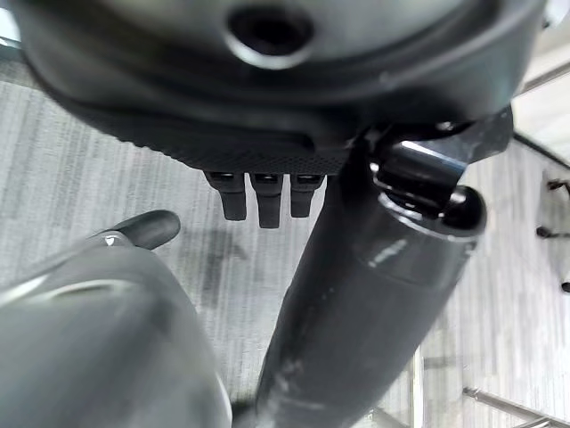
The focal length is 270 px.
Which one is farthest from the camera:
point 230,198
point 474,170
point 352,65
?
point 474,170

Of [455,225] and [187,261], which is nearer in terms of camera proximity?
[455,225]

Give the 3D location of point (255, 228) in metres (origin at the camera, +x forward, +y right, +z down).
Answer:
(0.661, -0.108, 0.009)

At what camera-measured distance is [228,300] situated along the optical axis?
618 mm

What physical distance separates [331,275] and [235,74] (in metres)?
0.048

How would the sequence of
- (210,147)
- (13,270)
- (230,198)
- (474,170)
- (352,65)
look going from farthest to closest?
1. (474,170)
2. (13,270)
3. (230,198)
4. (210,147)
5. (352,65)

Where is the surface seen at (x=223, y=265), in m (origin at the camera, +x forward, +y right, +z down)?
(0.619, -0.175, 0.092)

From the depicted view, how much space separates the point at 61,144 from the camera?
51.1cm

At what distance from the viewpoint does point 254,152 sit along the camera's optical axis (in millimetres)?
70

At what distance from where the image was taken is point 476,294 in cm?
103.5

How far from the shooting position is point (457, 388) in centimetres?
93.5

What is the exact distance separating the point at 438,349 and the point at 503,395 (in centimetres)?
45.1

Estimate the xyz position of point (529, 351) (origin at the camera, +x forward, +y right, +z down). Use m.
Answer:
(1.184, 1.006, 0.552)

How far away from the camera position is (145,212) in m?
0.547

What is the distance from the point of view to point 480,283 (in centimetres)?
105.4

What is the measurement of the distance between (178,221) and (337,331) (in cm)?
56.1

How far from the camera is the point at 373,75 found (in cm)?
4.8

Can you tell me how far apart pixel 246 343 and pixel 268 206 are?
1.810ft

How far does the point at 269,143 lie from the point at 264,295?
627 millimetres

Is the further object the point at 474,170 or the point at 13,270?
the point at 474,170

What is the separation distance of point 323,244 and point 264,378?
61 mm

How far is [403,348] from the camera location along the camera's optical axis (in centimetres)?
7.1

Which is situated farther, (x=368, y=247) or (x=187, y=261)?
(x=187, y=261)
